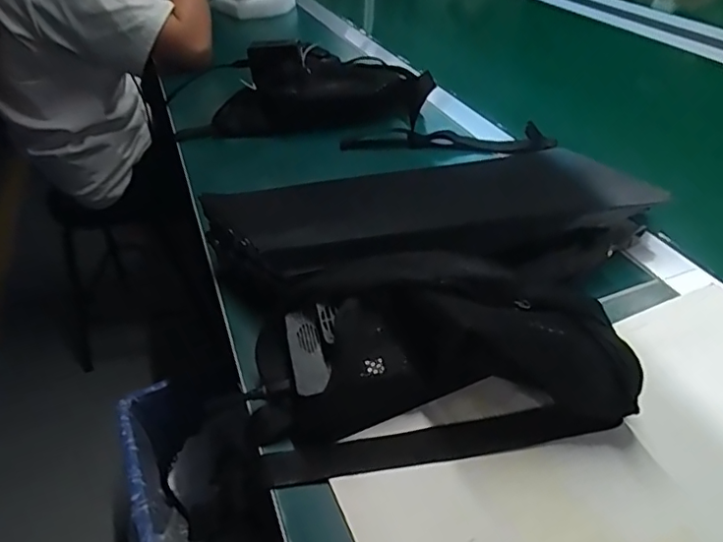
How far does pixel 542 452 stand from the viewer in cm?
34.5

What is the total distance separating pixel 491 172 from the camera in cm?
49.2

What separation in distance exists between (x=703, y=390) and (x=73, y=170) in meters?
1.13

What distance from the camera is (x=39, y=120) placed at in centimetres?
106.2

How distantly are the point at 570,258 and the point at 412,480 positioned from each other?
21.6cm

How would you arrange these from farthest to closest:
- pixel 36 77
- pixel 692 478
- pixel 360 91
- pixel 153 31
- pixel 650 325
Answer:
pixel 36 77, pixel 153 31, pixel 360 91, pixel 650 325, pixel 692 478

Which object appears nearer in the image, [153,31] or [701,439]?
[701,439]

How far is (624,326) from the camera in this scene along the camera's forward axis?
417mm

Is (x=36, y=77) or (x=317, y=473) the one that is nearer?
(x=317, y=473)

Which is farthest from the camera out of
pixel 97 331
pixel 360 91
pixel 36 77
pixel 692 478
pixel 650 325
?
pixel 97 331

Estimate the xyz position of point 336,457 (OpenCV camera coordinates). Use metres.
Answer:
(-0.016, 0.119, 0.350)

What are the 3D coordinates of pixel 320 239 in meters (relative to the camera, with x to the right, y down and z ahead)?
(-0.033, -0.025, 0.446)

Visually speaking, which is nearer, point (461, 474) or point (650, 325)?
point (461, 474)

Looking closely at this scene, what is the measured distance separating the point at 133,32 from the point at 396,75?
49.7 centimetres

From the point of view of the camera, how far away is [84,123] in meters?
1.10

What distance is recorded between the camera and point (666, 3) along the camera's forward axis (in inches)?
61.50

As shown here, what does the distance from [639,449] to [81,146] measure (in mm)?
1082

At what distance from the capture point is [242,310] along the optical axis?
45.8 cm

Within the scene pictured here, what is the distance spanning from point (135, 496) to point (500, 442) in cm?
69.6

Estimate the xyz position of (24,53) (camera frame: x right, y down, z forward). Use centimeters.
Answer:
(-58.8, -37.9, 96.5)

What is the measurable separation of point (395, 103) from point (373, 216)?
0.30 meters

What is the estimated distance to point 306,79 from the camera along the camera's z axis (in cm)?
72.7

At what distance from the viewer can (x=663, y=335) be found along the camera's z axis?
1.342 ft
